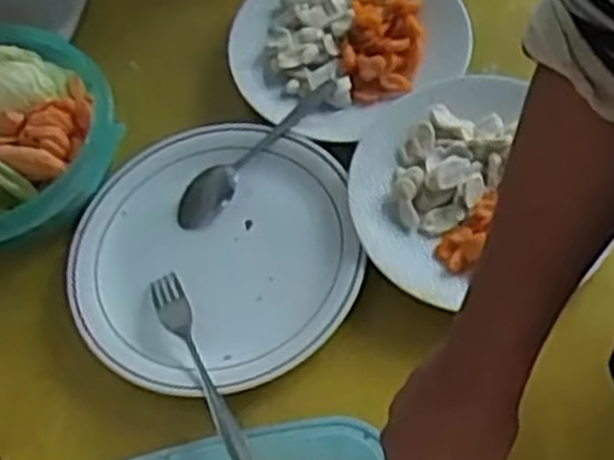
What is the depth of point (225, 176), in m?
0.699
